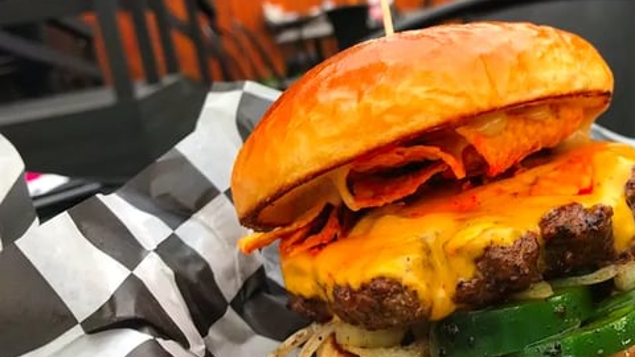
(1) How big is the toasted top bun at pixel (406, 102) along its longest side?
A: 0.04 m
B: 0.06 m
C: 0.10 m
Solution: C
